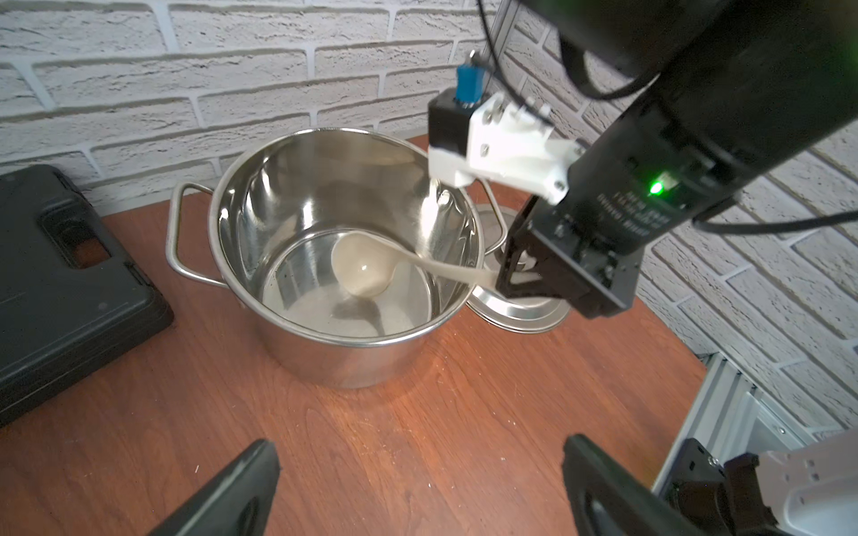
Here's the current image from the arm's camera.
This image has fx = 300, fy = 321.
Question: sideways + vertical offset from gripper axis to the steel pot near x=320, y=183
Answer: 13.7 cm left and 1.0 cm up, roughly.

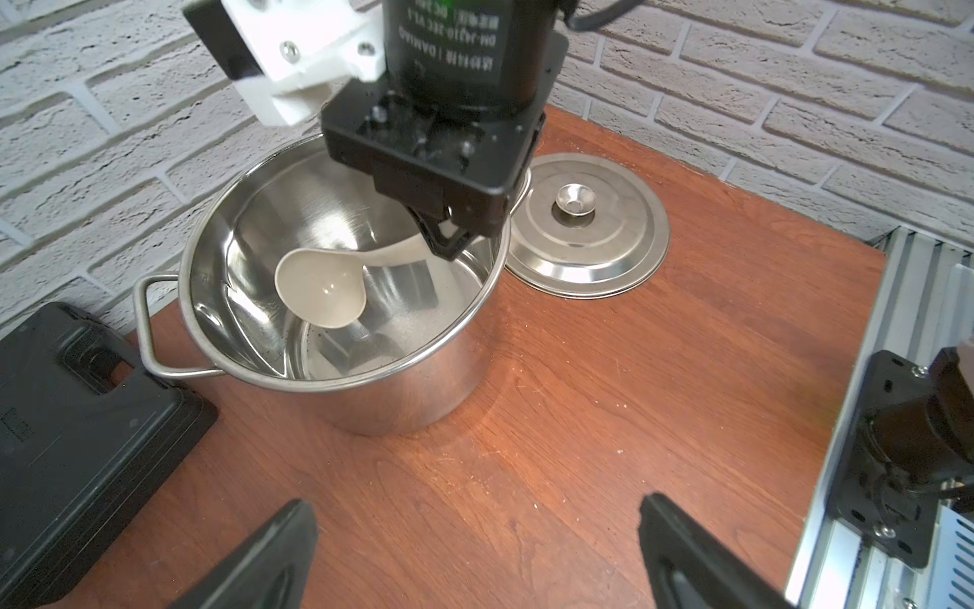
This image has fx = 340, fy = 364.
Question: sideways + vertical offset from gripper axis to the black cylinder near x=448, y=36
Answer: 1.0 cm left and 11.2 cm up, roughly.

